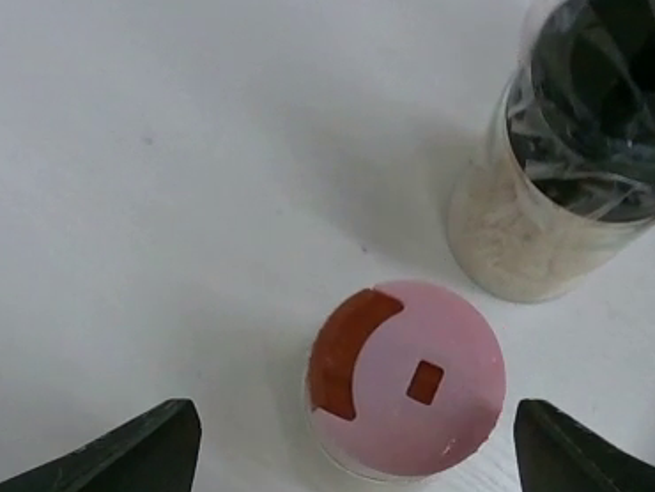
I need the width of the pink-capped jar at 408,381. 4.6 centimeters.
What depth does the camera see the pink-capped jar at 408,381 at? 16.0 centimeters.
